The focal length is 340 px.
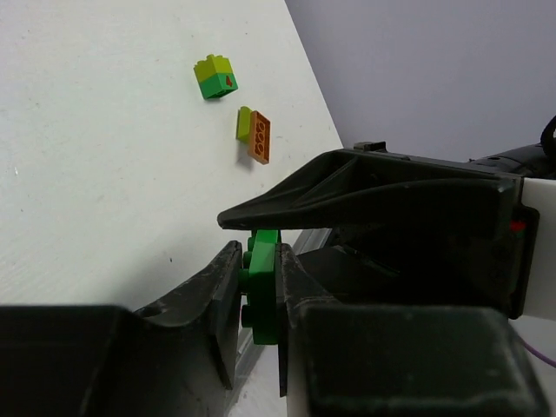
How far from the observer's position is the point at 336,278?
0.576 ft

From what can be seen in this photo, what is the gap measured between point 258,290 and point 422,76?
697 mm

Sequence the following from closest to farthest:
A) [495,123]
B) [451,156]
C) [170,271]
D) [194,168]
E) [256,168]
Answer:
[170,271]
[194,168]
[256,168]
[495,123]
[451,156]

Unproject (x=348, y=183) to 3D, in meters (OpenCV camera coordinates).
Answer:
(0.040, -0.015, 0.179)

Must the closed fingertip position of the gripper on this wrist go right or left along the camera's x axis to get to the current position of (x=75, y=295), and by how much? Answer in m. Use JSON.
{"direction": "left", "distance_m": 0.143}

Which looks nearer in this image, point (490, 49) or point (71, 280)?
point (71, 280)

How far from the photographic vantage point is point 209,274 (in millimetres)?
103

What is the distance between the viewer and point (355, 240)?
8.04 inches

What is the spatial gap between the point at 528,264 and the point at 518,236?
0.62 inches

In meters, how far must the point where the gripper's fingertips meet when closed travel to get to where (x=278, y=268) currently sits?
0.04

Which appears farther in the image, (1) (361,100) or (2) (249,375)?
(1) (361,100)

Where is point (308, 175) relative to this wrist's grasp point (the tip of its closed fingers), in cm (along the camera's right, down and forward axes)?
(2.6, -3.7, 4.1)

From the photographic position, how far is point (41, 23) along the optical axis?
0.27 m

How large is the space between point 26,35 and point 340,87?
0.61 metres

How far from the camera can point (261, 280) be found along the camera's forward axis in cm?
12.3

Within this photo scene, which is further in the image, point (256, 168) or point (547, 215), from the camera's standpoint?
point (256, 168)

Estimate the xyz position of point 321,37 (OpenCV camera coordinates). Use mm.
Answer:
(105, -363, 707)

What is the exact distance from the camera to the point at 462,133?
70.0 cm

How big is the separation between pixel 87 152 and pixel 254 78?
30.1cm

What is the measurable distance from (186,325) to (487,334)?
4.7cm

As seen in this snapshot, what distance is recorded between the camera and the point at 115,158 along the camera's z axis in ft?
0.99

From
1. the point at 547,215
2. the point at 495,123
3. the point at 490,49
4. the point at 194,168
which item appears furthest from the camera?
the point at 495,123

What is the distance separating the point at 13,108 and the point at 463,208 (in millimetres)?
292

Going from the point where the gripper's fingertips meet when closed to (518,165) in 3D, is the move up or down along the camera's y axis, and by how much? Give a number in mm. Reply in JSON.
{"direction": "up", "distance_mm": 41}

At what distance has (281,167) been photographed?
528 millimetres

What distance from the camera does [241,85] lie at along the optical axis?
48.1cm

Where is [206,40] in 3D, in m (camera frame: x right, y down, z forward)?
(-0.084, -0.220, 0.434)
